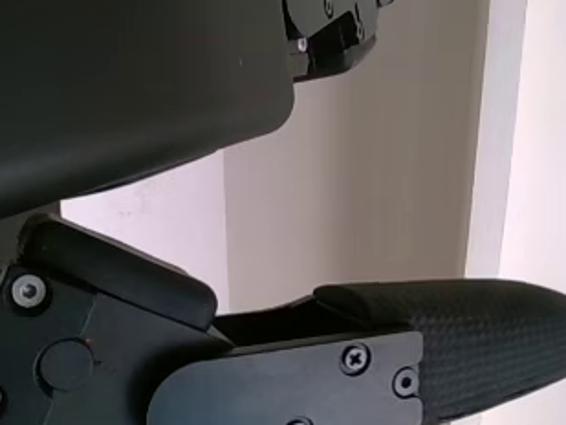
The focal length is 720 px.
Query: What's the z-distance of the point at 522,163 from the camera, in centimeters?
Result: 22 cm
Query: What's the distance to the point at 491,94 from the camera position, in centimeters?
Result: 20 cm
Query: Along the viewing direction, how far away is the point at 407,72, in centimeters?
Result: 22 cm
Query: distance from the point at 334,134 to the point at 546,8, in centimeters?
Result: 7 cm
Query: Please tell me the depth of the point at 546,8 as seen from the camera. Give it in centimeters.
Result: 21 cm
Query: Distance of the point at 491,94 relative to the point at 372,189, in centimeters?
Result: 5 cm
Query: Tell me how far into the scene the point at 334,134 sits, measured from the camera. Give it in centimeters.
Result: 23 cm
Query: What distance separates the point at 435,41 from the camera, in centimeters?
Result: 22 cm
